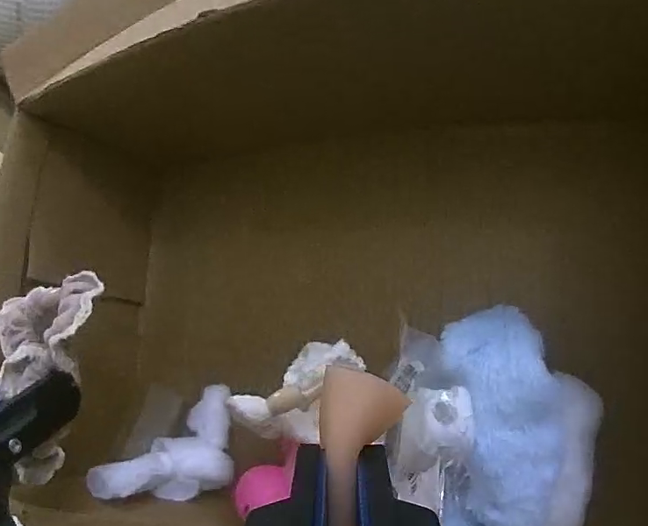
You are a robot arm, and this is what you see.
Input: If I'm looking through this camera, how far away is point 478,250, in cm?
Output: In this image, the depth of point 478,250 is roughly 21.1 cm.
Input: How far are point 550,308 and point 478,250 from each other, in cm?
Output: distance from point 550,308 to point 478,250 is roughly 3.7 cm
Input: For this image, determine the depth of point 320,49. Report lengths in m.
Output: The depth of point 320,49 is 0.179 m.
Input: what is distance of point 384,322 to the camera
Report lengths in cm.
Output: Along the camera's viewing axis, point 384,322 is 22.3 cm out.
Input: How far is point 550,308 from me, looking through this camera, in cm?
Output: Point 550,308 sits 19.2 cm from the camera.
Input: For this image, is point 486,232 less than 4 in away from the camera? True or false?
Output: false
